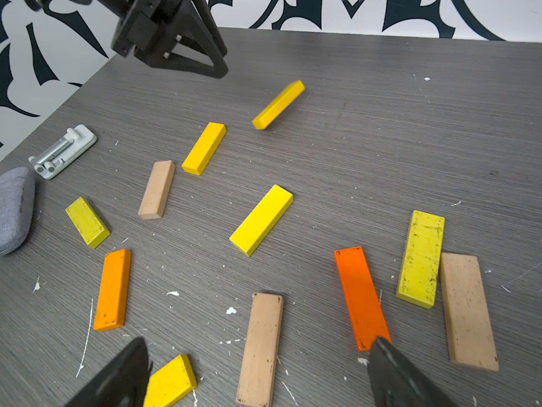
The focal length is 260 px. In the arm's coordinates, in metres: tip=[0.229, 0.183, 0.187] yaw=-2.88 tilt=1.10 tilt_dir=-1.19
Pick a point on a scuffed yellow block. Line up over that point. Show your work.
Scuffed yellow block: pixel (92, 230)
Where the gripper would land: (312, 381)
Offset right in the picture ≈ -0.294 m
Offset up in the picture ≈ 0.171 m
Picture right, in the arm's axes = (cos(yaw), sin(yaw)) = (cos(-2.88), sin(-2.88)) = (-0.966, -0.259)
Picture up, in the arm's axes = (-sin(yaw), cos(yaw)) = (0.259, -0.966)
Move = offset right × picture right + offset up × picture up = -0.294 × (-0.966, -0.259) + 0.171 × (0.259, -0.966) = (0.328, -0.089) m
Goal = tip + move = (0.229, 0.183) + (0.328, -0.089) = (0.557, 0.094) m
Distance to move = √(0.328² + (-0.089)²) = 0.340 m
Lined up already (within 0.02 m)? 0.340 ≥ 0.02, so no
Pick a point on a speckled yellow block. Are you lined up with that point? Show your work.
Speckled yellow block: pixel (296, 87)
Where the gripper would land: (312, 381)
Offset right in the picture ≈ 0.015 m (measured in the arm's xy plane; from this camera angle, the point appears left of the landing spot)
Offset up in the picture ≈ 0.361 m
Picture right, in the arm's axes = (cos(yaw), sin(yaw)) = (cos(-2.88), sin(-2.88)) = (-0.966, -0.259)
Picture up, in the arm's axes = (-sin(yaw), cos(yaw)) = (0.259, -0.966)
Move = offset right × picture right + offset up × picture up = 0.015 × (-0.966, -0.259) + 0.361 × (0.259, -0.966) = (0.079, -0.353) m
Goal = tip + move = (0.229, 0.183) + (0.079, -0.353) = (0.308, -0.170) m
Distance to move = √(0.079² + (-0.353)²) = 0.362 m
Lined up (within 0.02 m)? 0.362 ≥ 0.02, so no
